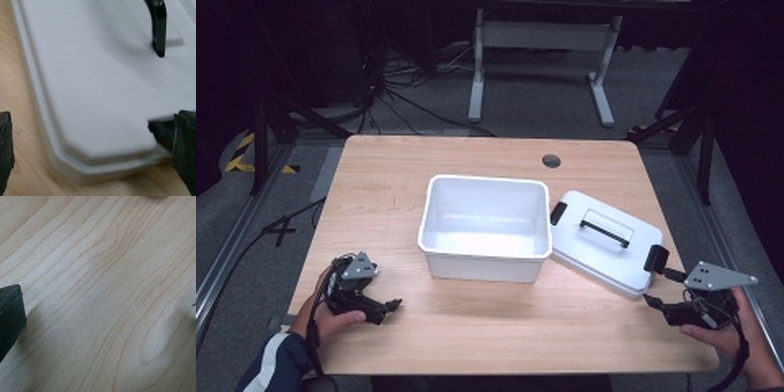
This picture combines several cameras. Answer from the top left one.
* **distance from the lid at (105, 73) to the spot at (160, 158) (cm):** 6.3
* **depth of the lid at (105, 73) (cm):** 17.6
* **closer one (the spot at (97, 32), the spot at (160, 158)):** spot at (160, 158)
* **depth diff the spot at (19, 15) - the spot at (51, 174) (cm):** 3.9
